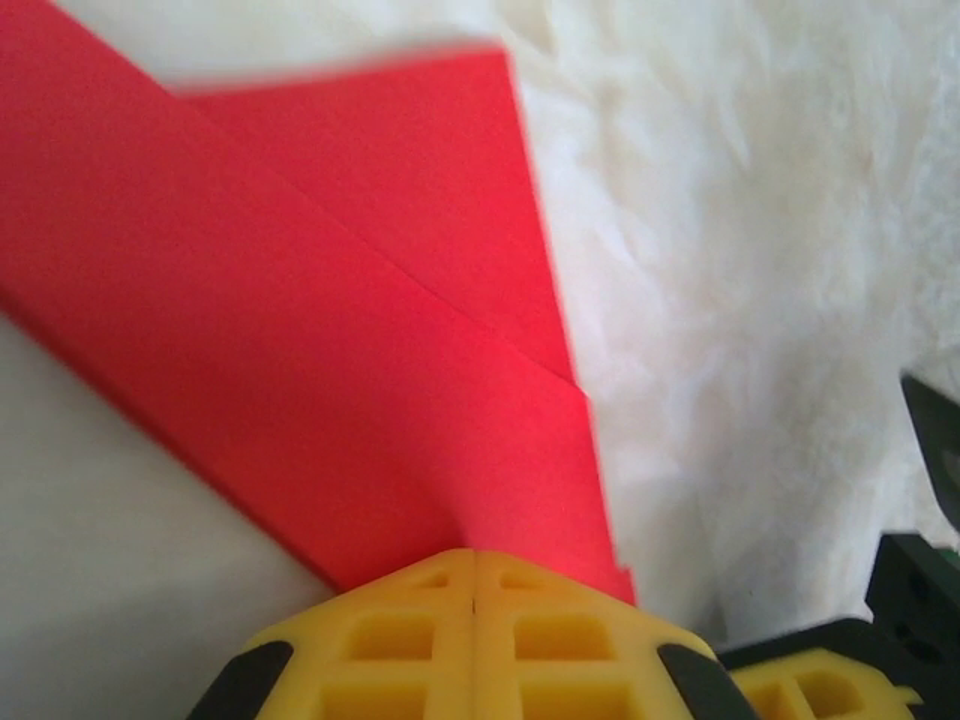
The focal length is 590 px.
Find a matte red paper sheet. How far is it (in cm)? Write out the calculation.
Pixel: (272, 293)
Edges: (306, 561), (323, 83)
Size in pixels = √((323 - 306)² + (561 - 83)²) = 478 px
Real size ≈ 6.1 cm
Depth = focal length × real size / size in pixels = 590 × 6.1 / 478 = 7.5 cm
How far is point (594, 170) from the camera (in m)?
0.107
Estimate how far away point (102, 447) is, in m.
0.062
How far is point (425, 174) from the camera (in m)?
0.082
